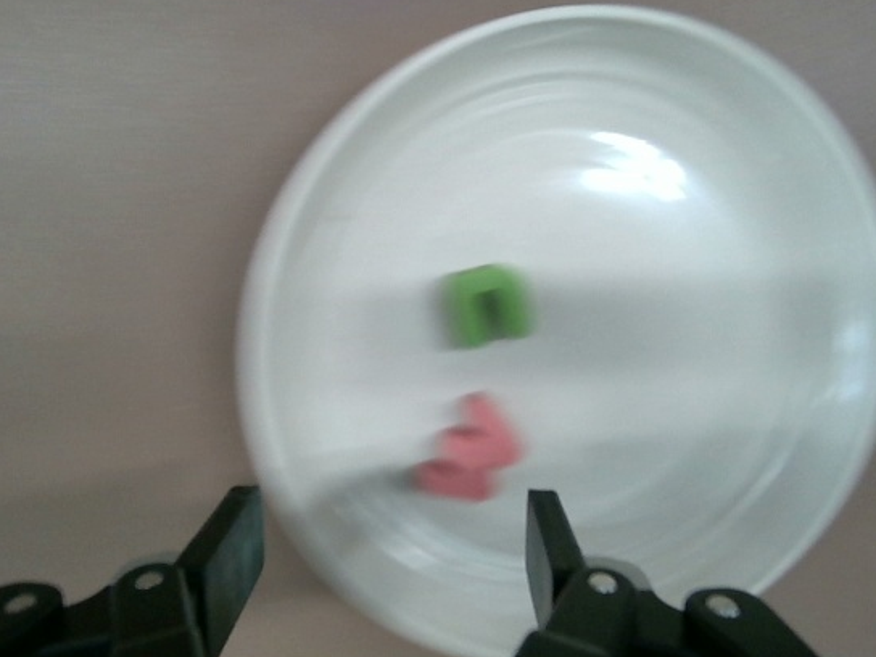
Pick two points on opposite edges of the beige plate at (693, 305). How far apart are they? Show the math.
Physical size ≈ 17.9 cm
Edge pixels: (480, 26), (633, 560)
Size in pixels = √((633 - 480)² + (560 - 26)²) = 555 px
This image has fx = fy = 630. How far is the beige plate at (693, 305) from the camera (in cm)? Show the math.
Distance from the camera = focal length × physical size / size in pixels = 630 × 17.9 / 555 = 20.3 cm
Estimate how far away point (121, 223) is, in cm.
18.5
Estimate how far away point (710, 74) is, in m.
0.180
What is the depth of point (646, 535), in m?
0.213
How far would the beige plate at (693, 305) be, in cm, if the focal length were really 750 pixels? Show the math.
Distance from the camera = focal length × physical size / size in pixels = 750 × 17.9 / 555 = 24.2 cm
